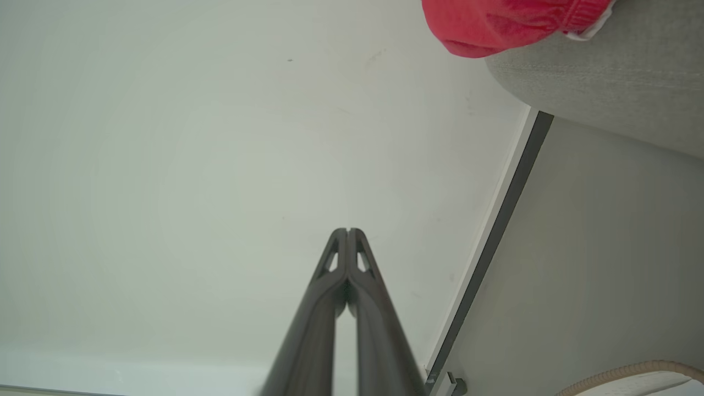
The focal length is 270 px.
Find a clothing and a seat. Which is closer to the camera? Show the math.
Clothing: at (506, 22), depth ≈ 16.3 cm
Seat: at (605, 93), depth ≈ 19.0 cm
Comparison: 16.3 < 19.0
Answer: clothing
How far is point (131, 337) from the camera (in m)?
0.89
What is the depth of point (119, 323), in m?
0.85
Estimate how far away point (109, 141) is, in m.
0.58
